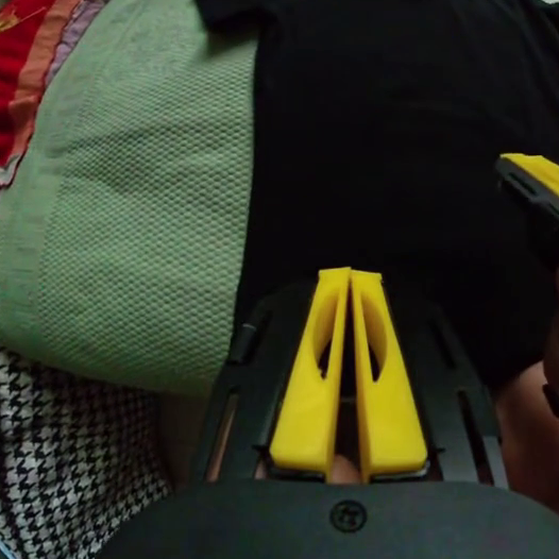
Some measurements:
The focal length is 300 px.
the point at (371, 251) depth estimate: 32 cm
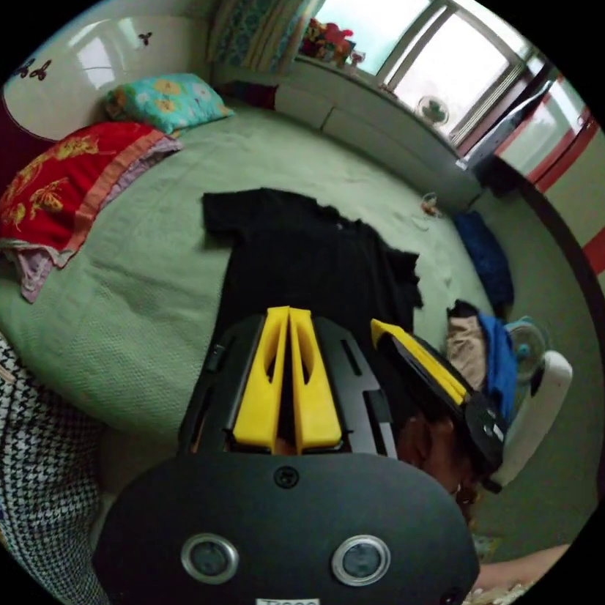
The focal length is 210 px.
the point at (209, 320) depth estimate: 44 cm
